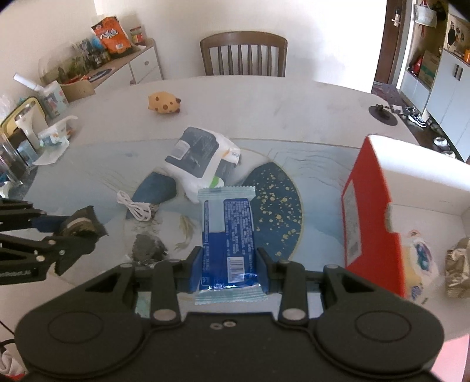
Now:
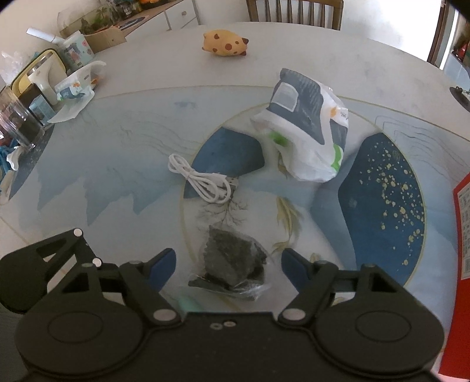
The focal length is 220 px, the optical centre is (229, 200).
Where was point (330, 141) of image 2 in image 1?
[211, 175]
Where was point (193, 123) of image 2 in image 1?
[135, 169]
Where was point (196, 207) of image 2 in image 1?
[132, 224]
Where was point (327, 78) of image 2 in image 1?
[238, 123]
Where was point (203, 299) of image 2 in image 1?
hidden
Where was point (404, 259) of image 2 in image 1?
[277, 251]
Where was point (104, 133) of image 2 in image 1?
[77, 176]
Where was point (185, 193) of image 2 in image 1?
[126, 216]
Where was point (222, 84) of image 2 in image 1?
[158, 139]
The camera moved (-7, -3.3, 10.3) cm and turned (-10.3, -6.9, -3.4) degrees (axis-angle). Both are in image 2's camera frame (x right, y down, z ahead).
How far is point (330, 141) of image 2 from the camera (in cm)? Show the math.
Same point in image 1: (211, 175)
Lens distortion: too large to triangulate
Estimated depth: about 16.3 cm
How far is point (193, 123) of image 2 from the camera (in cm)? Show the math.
Same point in image 1: (135, 169)
Lens distortion: too large to triangulate
Estimated depth: about 24.9 cm
